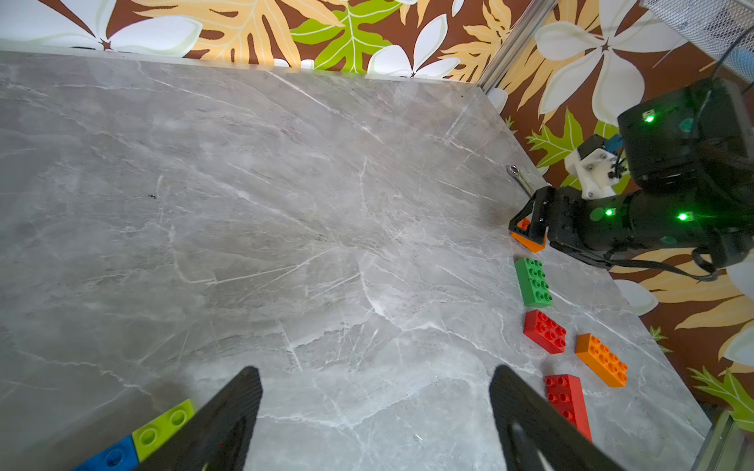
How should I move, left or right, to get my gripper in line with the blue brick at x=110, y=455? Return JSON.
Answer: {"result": "left"}
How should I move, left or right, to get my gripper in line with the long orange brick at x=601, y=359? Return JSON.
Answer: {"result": "right"}
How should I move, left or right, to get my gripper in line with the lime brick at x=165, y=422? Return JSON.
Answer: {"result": "left"}
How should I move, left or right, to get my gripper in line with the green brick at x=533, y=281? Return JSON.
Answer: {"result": "right"}
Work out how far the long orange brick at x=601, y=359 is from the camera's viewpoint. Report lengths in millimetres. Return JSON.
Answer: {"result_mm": 359}
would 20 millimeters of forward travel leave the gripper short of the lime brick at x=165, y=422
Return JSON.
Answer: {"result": true}
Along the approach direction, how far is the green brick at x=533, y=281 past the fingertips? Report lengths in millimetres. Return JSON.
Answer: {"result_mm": 248}
